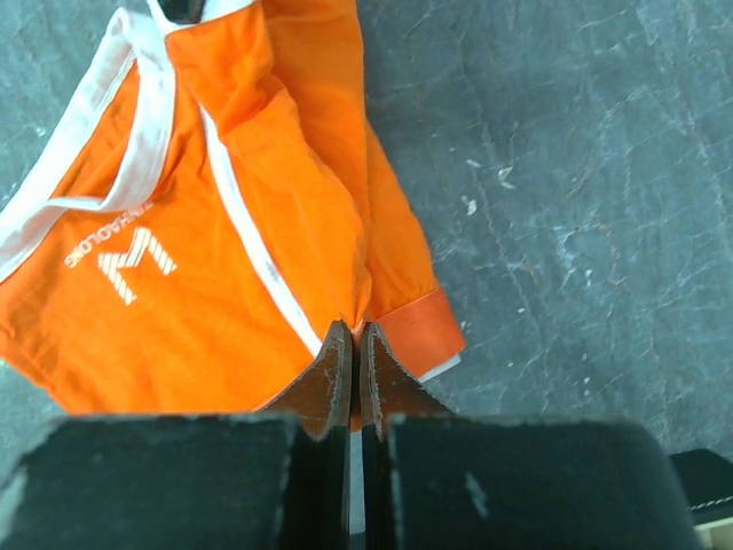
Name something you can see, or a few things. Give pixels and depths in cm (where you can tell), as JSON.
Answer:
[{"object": "darker orange band", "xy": [418, 330]}, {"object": "orange cloth", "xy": [229, 229], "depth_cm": 23.5}]

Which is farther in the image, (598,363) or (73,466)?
(598,363)

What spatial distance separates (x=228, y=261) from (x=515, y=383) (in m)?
0.171

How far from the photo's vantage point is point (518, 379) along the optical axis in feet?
0.820

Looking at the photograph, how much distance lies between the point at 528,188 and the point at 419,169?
0.197 feet

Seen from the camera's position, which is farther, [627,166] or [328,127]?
[627,166]

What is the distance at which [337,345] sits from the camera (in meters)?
0.123

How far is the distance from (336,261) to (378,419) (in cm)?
7.6

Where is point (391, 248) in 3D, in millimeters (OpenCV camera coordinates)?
(11, -11, 180)

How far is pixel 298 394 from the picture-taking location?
8.9 cm

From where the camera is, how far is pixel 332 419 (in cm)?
7.6

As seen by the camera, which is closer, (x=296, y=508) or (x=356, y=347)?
(x=296, y=508)

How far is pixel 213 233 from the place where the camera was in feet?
0.774

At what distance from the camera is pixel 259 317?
0.785 feet

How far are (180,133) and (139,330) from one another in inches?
4.18

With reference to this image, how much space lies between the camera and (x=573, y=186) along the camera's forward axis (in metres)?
0.243

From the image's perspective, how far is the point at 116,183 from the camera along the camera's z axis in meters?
0.218

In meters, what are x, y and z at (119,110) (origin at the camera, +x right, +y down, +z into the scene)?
(-0.127, -0.086, 0.230)
